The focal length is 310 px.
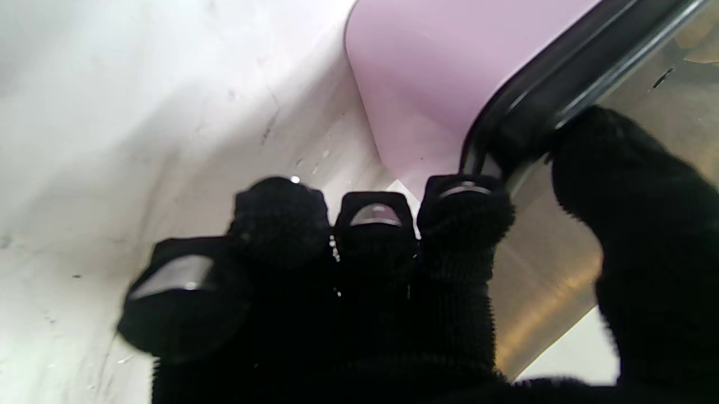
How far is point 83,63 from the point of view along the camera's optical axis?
2.76 inches

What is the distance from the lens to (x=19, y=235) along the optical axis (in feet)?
0.282

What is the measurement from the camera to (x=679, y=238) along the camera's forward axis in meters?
0.065

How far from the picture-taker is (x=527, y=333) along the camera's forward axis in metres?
0.382

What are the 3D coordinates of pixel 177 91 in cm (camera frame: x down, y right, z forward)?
(-3.2, -5.2, 8.7)

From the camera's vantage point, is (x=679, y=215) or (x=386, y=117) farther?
(x=386, y=117)

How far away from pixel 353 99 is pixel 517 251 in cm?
37.8

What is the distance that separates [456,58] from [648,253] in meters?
0.067

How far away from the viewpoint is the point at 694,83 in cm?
45.0

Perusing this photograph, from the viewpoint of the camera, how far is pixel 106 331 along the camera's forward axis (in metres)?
0.135

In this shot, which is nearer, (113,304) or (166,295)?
(166,295)

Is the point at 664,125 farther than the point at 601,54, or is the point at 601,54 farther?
the point at 664,125

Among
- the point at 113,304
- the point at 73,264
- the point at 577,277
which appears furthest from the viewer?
the point at 577,277

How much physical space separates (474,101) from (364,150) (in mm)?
85

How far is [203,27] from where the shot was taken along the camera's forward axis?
81 millimetres

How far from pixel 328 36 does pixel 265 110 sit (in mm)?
34

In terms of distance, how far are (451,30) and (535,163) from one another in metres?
0.046

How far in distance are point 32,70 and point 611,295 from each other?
5.50 inches

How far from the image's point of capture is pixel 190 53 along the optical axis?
83mm

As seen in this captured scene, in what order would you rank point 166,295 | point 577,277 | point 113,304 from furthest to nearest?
point 577,277, point 113,304, point 166,295

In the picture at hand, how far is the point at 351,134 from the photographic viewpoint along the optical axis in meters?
0.151

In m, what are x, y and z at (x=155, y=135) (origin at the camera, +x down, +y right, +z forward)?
(-0.020, -0.061, 0.091)

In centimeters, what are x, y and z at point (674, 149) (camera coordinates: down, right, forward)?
(-7.5, 44.3, 42.2)
